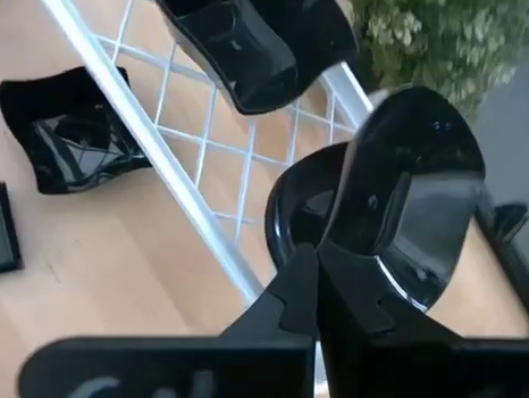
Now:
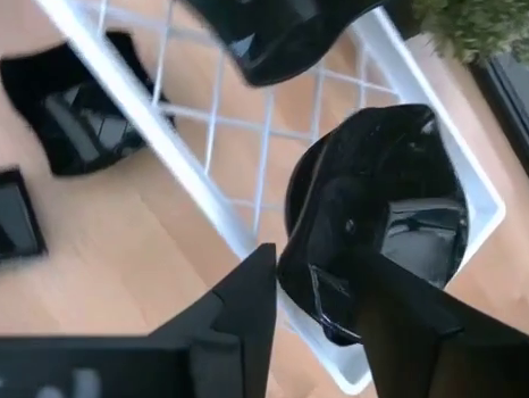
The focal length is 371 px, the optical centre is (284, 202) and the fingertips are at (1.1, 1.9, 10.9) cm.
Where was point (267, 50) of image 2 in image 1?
[254, 88]
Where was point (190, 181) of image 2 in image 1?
[181, 192]
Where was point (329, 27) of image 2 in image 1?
[304, 76]
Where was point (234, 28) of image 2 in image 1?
[228, 68]
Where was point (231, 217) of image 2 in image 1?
[216, 227]
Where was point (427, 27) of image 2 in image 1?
[384, 85]
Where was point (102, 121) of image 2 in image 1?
[82, 151]
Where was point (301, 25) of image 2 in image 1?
[281, 72]
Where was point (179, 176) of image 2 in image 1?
[173, 187]
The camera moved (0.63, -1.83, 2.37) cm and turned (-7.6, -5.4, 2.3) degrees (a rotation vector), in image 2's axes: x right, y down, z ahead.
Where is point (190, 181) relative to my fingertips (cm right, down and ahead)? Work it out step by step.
Same point in image 1: (181, 192)
Lens distortion: small
With the camera's turn undone = (181, 192) rotated by (7.6, 5.4, -2.3) degrees = (216, 146)
Parallax in y = 146 - 181 = -35 px
Pixels from centre = 146 - 202 = -56 px
Depth = (focal length * move down - pixels from centre * move ahead) / parallax = (371 * (-1.83) - (-56) * 2.37) / (-35) = (-678.93 - (-132.72)) / (-35) = -546.21 / (-35) = 15.6 cm
Right of the camera = (x - centre x) * depth / focal length = (190 - 284) * 15.6 / 371 = -4.0 cm
Down from the camera = (y - centre y) * depth / focal length = (181 - 202) * 15.6 / 371 = -0.9 cm
From the fingertips = (right, down, depth) - fingertips = (-4.0, -0.9, 15.6) - (1.1, 1.9, 10.9) = (-5.1, -2.8, 4.7) cm
Between the fingers? no
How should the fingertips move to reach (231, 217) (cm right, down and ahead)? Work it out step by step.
Same point in image 1: (216, 227)
Lens distortion: small
With the camera's turn undone = (216, 227) rotated by (7.6, 5.4, -2.3) degrees = (252, 180)
Parallax in y = 180 - 217 = -37 px
Pixels from centre = 180 - 202 = -22 px
Depth = (focal length * move down - pixels from centre * move ahead) / parallax = (371 * (-1.83) - (-22) * 2.37) / (-37) = (-678.93 - (-52.14)) / (-37) = -626.79 / (-37) = 16.9 cm
Right of the camera = (x - centre x) * depth / focal length = (231 - 284) * 16.9 / 371 = -2.4 cm
Down from the camera = (y - centre y) * depth / focal length = (217 - 202) * 16.9 / 371 = 0.7 cm
From the fingertips = (right, down, depth) - fingertips = (-2.4, 0.7, 16.9) - (1.1, 1.9, 10.9) = (-3.5, -1.2, 6.0) cm
Between the fingers? no
